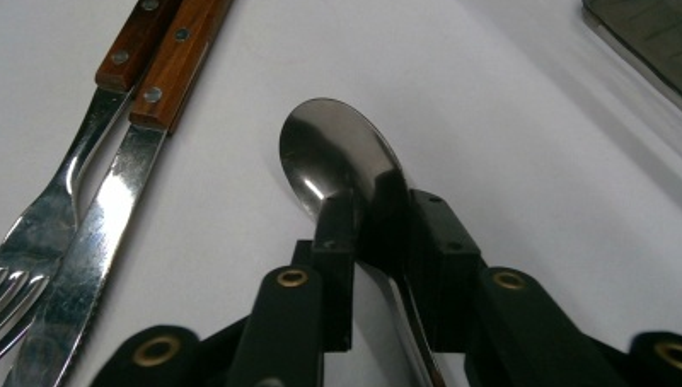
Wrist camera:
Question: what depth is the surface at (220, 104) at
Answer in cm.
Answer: 13.1

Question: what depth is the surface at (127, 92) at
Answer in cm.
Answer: 12.8

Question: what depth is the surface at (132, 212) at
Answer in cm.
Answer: 11.2

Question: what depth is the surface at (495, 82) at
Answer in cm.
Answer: 13.2

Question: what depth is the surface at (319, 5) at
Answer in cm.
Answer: 15.0

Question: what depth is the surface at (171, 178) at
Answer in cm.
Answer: 11.9

